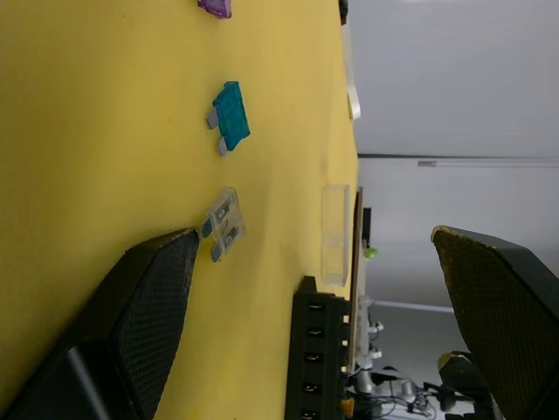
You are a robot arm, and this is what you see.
<question>Give the depth of pixel (132, 109) relative to the camera.</question>
<answer>Estimated at 8 cm.</answer>
<question>Camera-to-pixel (202, 169) range?</question>
<answer>Depth: 10 cm.</answer>
<question>If I'm looking through this camera, how far away is pixel (461, 301)?</question>
<answer>It's about 8 cm away.</answer>
<question>Say the depth of pixel (310, 341).</question>
<answer>About 21 cm.</answer>
<question>How much further from the camera does pixel (484, 304) appear to be than pixel (17, 151)?</question>
<answer>My estimate is 2 cm.</answer>
<question>Can you tell how far pixel (243, 339) is from the camera?</question>
<answer>13 cm from the camera.</answer>
<question>what is distance between pixel (132, 109) and pixel (202, 169)</question>
<answer>That's roughly 3 cm.</answer>
